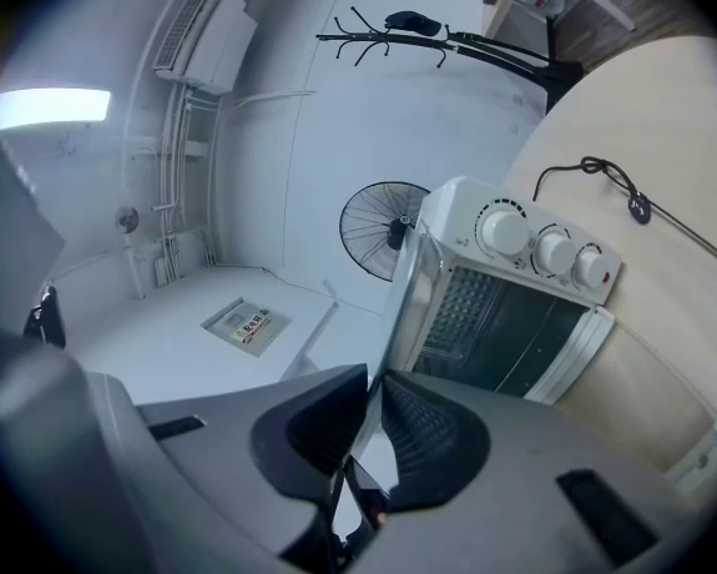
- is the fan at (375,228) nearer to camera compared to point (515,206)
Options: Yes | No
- No
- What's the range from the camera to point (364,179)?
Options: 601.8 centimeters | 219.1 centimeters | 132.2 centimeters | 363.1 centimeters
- 132.2 centimeters
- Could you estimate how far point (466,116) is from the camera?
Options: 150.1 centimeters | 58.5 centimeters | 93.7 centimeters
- 93.7 centimeters
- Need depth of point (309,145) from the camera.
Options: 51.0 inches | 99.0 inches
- 51.0 inches
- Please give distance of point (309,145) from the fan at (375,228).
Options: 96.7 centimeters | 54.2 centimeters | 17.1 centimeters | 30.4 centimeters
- 96.7 centimeters
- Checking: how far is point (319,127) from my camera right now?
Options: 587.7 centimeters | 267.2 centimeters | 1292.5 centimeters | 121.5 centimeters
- 121.5 centimeters
